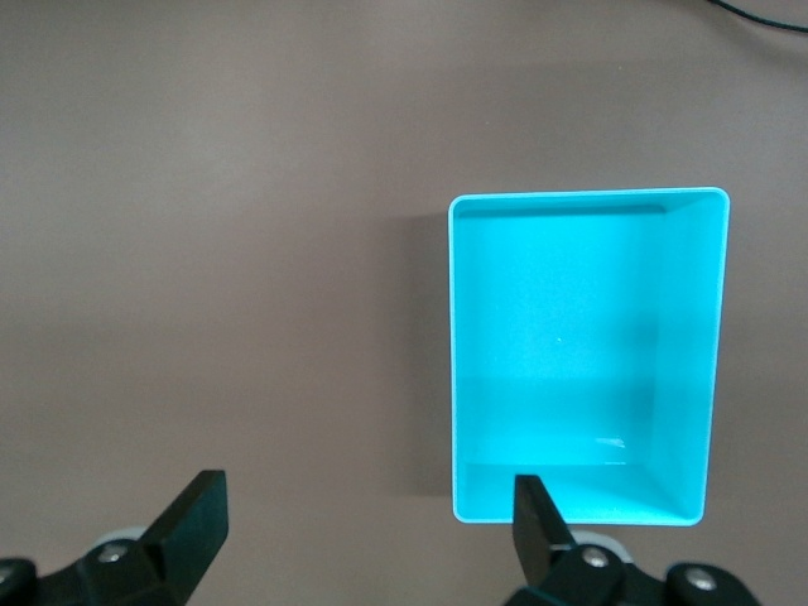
How far does the hand have to reach forward to get level with the bin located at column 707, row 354 (centimeters)?
about 29.5 cm
The bin - right of the hand or not? Answer yes or no.
yes
